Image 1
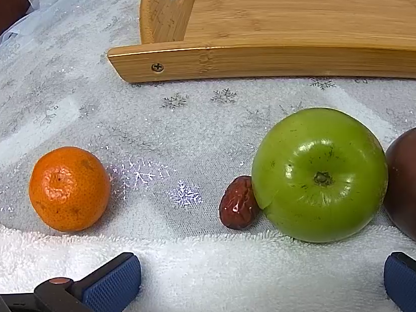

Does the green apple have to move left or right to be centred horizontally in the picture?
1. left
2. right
1
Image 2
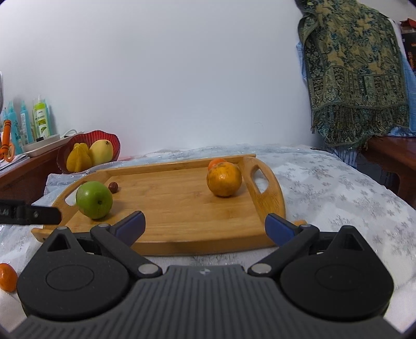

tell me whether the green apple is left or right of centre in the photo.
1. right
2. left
2
